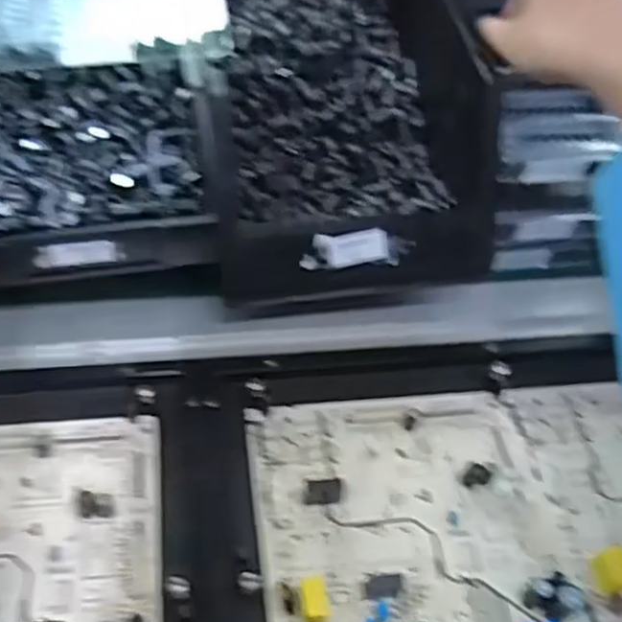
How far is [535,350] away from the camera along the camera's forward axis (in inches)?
17.05

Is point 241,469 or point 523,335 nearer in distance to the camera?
point 241,469

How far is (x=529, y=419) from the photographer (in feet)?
1.328

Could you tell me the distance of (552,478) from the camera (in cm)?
38.0

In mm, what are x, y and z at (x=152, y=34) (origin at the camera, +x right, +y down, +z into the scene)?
(-81, -141, 370)

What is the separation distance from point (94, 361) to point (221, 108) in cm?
15.8

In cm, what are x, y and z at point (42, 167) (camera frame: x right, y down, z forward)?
(-15.0, -8.0, 39.7)

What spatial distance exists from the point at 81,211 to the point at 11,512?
159 millimetres

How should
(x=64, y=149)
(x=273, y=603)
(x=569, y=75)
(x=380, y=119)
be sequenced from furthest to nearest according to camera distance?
(x=380, y=119) → (x=64, y=149) → (x=569, y=75) → (x=273, y=603)

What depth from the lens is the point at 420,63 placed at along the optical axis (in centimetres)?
46.4

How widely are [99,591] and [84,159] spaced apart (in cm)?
23.5

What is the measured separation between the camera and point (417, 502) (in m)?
0.365

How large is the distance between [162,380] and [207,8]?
7.87 inches

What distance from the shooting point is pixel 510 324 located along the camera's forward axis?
433 millimetres

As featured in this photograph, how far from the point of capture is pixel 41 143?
1.331 feet

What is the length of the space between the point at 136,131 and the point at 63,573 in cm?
24.9

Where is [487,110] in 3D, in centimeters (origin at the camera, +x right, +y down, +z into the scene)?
(9.4, -10.7, 39.3)

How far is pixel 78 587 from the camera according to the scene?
12.53 inches

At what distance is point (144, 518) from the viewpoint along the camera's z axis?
0.345 meters

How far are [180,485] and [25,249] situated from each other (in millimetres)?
145

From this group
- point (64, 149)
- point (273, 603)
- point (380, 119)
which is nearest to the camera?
point (273, 603)

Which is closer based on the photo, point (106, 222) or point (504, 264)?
point (106, 222)
